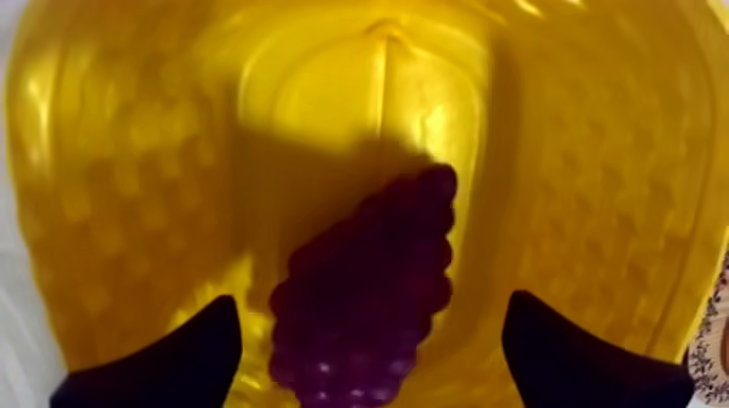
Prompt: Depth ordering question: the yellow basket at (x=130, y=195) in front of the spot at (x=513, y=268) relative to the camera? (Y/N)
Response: Y.

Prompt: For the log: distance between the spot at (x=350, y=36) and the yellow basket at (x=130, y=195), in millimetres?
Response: 101

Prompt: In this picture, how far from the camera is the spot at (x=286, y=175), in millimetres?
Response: 174

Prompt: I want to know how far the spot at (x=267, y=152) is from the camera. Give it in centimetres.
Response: 16.9

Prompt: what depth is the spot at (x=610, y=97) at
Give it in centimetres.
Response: 11.8

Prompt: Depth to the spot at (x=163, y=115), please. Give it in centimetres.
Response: 12.7

